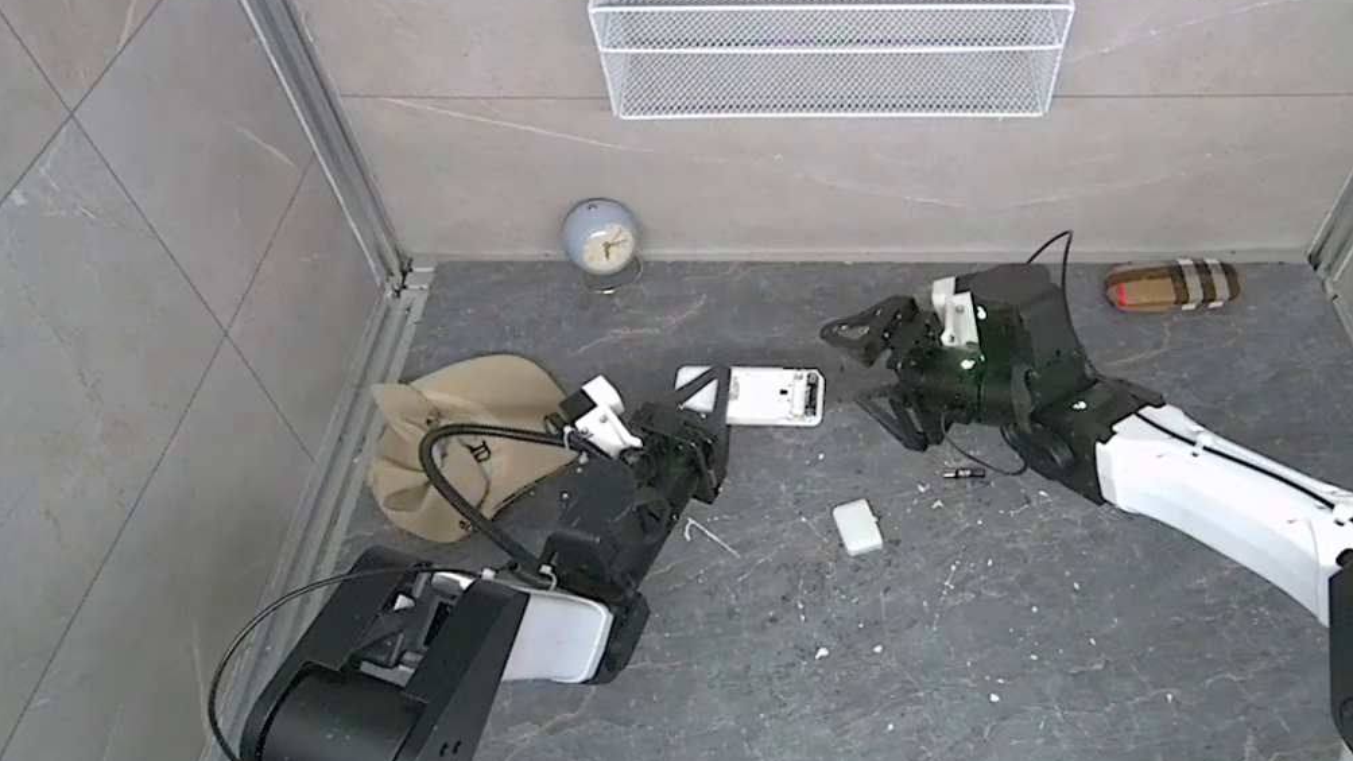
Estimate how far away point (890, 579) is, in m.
0.954
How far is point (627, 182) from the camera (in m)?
1.182
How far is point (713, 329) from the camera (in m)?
1.165
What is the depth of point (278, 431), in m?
1.029
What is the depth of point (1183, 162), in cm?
115.4
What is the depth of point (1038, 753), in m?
0.854
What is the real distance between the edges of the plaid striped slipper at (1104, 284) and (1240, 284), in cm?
16.0
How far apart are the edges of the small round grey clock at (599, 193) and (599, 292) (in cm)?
12.3
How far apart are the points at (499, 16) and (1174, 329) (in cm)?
82.8
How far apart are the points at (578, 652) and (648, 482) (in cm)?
15.5
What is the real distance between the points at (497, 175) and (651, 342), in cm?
27.2
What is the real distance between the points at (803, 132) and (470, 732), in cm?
78.0
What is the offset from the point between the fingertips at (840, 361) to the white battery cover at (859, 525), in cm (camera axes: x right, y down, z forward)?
2.2, 16.8, 12.8
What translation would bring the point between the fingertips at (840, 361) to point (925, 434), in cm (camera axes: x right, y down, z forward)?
6.9, 5.9, -5.1
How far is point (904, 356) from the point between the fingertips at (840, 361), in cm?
11.1
